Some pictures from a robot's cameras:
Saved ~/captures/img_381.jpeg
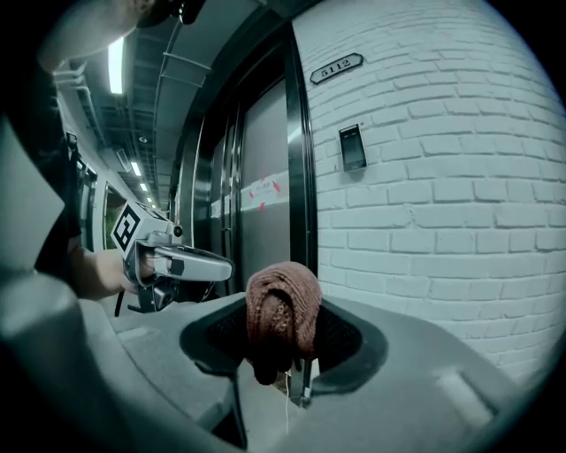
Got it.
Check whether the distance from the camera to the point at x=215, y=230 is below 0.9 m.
no
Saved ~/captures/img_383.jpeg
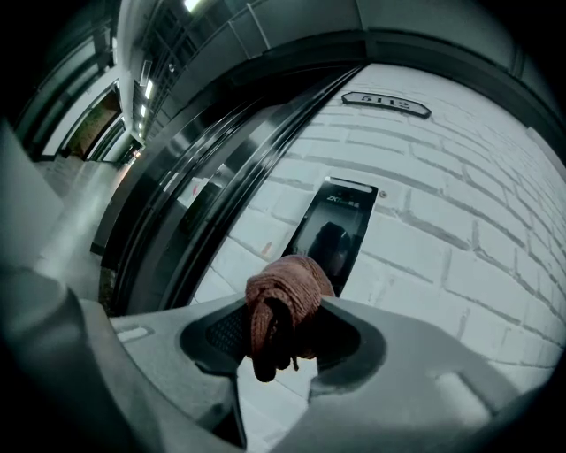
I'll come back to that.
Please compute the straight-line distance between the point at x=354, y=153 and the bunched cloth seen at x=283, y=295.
~0.25 m
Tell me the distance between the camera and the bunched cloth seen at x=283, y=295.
Maybe 0.07 m.
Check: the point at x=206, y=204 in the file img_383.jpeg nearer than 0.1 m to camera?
no
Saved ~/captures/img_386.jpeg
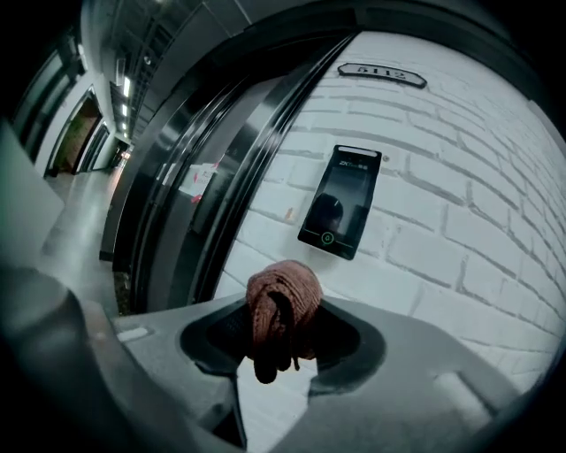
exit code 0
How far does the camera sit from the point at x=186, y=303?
About 0.20 m.
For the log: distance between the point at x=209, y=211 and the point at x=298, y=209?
approx 0.16 m
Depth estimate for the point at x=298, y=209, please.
It's 0.20 m away.
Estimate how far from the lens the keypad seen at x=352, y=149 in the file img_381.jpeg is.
0.35 m or so.
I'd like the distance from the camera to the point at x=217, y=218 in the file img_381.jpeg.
Maybe 1.59 m.
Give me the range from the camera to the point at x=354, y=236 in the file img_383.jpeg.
Estimated at 0.13 m.
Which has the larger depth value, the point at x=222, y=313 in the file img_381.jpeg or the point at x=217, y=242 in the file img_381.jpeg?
The point at x=217, y=242 in the file img_381.jpeg, by depth.
